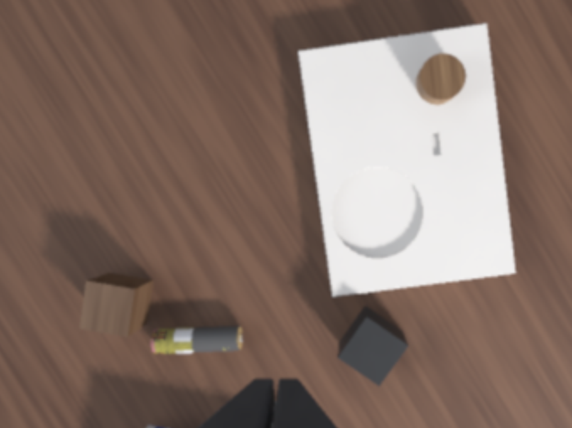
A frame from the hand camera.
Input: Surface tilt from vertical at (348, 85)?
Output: About 90°
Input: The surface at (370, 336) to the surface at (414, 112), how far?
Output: About 12.3 cm
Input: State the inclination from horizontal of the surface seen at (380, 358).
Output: About 0°
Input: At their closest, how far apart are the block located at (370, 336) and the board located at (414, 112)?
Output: About 1.1 cm
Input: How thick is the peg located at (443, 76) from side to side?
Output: About 2.3 cm
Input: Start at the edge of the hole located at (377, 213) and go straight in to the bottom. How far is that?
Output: About 0.4 cm
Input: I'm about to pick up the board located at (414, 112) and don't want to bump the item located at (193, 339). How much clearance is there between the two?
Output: About 5.8 cm
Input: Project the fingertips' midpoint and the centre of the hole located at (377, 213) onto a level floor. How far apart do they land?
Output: About 4.8 cm
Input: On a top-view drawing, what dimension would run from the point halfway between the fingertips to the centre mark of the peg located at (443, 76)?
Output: About 12.4 cm
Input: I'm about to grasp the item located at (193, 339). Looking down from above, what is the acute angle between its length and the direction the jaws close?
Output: About 3°
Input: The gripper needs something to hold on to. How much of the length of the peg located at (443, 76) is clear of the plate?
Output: About 1.7 cm
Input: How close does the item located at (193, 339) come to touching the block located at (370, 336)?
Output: About 5.6 cm
